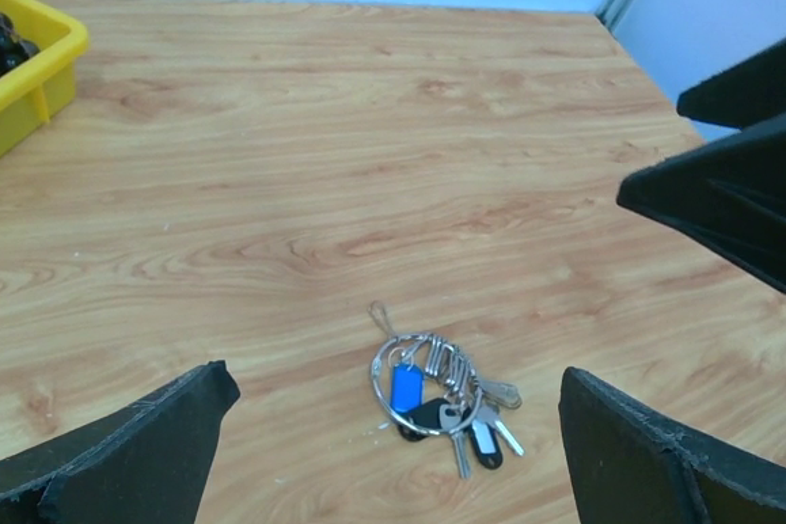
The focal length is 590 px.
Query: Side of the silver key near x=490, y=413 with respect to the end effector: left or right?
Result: right
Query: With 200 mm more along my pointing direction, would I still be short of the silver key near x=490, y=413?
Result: No
